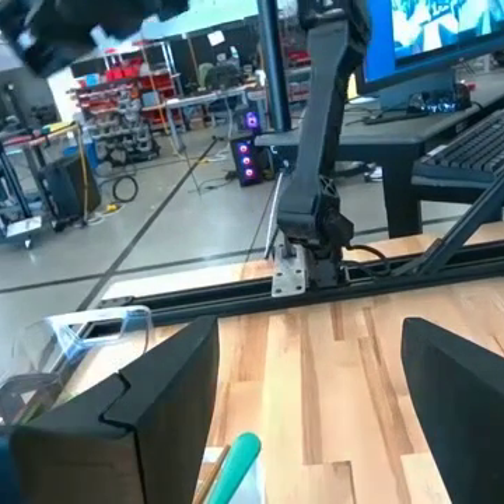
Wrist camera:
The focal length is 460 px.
can u tell if the green utensil near column 234, row 466 is left or right of gripper -> left
Would the gripper still be short of the green utensil near column 234, row 466 after advancing 400 mm in the direction it points? -> no
